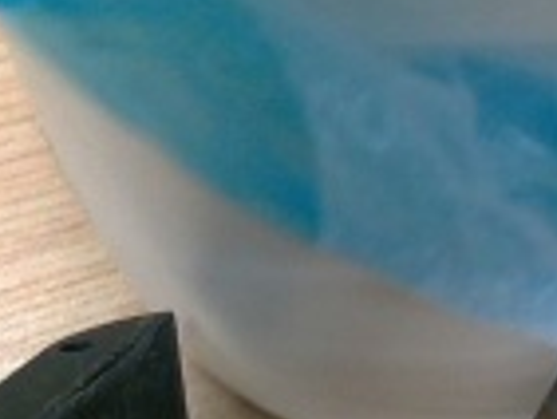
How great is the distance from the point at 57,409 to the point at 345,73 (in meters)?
0.035

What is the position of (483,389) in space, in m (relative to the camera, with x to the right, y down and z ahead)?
(0.022, 0.019, 0.088)

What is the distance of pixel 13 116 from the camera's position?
15.9 cm

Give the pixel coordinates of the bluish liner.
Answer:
(507, 124)

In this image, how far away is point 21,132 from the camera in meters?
0.157

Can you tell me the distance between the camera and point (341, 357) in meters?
0.088

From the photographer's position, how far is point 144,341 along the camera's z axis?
0.282 feet

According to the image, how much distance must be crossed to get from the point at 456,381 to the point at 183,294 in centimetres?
3.1

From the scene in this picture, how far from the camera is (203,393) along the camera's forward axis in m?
0.121

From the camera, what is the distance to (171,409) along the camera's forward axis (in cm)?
8.9

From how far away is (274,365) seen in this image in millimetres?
93

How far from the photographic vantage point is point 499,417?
9.3cm

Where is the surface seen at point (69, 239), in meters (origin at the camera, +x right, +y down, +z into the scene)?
(-0.031, 0.005, 0.143)
